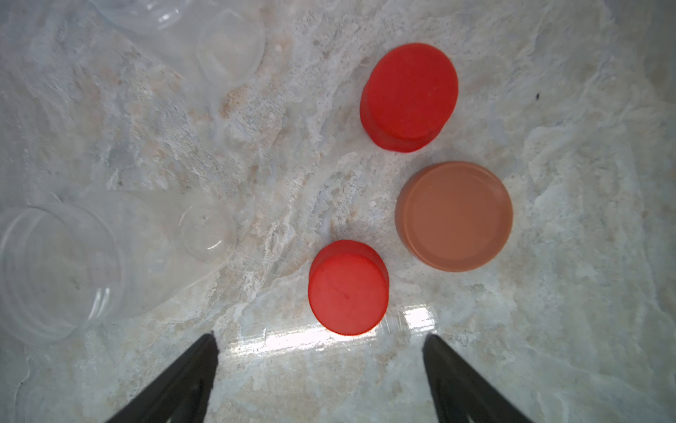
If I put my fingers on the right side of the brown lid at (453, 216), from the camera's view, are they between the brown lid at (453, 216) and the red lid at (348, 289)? No.
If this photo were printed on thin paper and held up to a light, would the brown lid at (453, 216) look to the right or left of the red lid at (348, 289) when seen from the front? Right.
